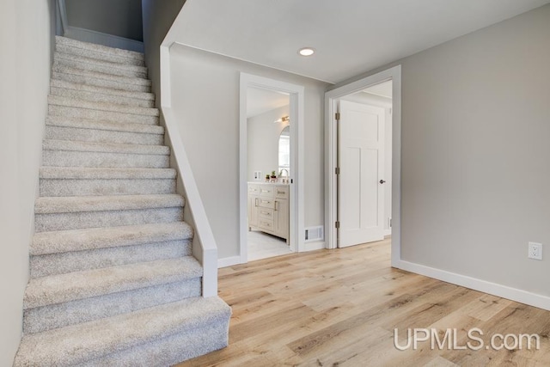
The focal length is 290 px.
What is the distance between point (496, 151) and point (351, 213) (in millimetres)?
1866

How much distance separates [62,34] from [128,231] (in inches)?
137

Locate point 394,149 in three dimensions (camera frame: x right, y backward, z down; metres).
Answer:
(1.23, -2.95, -0.34)

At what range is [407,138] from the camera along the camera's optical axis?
284 centimetres

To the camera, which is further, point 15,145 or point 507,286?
point 507,286

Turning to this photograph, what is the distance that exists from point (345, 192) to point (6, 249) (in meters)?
3.32

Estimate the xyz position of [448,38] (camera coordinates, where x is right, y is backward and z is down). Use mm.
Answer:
(1496, -2477, -1255)

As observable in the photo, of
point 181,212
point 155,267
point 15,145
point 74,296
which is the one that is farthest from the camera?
point 181,212

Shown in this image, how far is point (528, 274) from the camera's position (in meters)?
2.10

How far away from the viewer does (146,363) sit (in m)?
1.36

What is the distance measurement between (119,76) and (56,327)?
2497 mm

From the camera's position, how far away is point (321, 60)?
2988 millimetres

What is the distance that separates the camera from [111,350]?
125 cm

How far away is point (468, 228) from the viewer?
2.41 metres

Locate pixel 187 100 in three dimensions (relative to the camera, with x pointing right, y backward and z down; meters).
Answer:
(-0.86, -2.81, -0.82)

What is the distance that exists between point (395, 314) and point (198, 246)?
4.60 ft

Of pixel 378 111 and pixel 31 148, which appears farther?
pixel 378 111

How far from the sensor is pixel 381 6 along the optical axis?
2.03m

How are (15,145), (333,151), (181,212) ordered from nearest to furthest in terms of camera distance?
(15,145) → (181,212) → (333,151)

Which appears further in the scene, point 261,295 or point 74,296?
point 261,295

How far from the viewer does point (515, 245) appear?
2.15 metres

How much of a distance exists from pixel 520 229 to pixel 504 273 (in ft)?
1.24

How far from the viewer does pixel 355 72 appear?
3293mm
